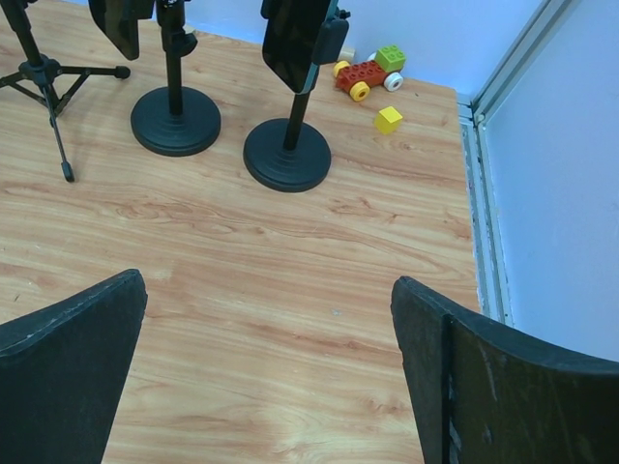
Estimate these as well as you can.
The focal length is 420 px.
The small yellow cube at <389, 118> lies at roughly 22.8 inches from the camera.
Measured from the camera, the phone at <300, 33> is 13.4 inches away.
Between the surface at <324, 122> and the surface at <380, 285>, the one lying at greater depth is the surface at <324, 122>.
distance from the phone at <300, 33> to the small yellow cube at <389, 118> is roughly 10.5 inches
